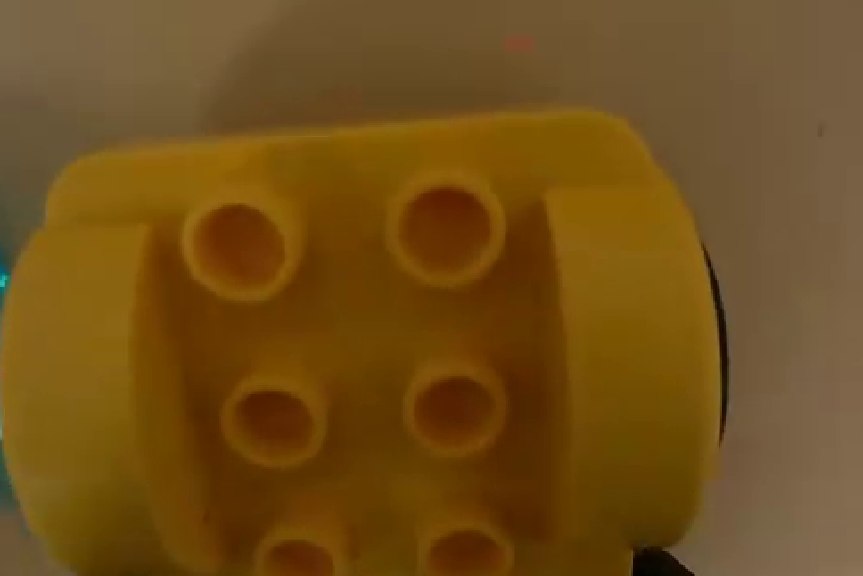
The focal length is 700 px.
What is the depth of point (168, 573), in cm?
6.0
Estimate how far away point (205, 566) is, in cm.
6.2
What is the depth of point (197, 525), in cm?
6.1
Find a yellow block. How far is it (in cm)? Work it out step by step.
Position in the image: (364, 311)
Edge pixels: (4, 437), (719, 437)
Size in the image = 719 - 4 = 715 px
Physical size ≈ 5.5 cm
Distance = focal length * physical size / size in the image = 700 * 5.5 / 715 = 5.4 cm
